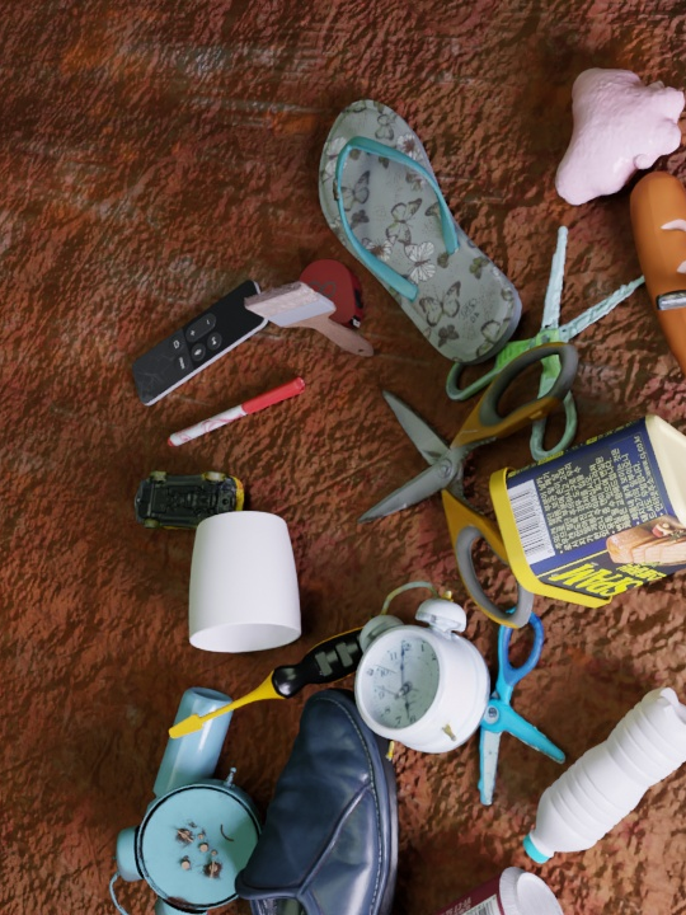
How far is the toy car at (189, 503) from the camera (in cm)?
95.1
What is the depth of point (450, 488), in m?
0.805
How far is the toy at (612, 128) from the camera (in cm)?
80.0
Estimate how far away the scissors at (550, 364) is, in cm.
82.0
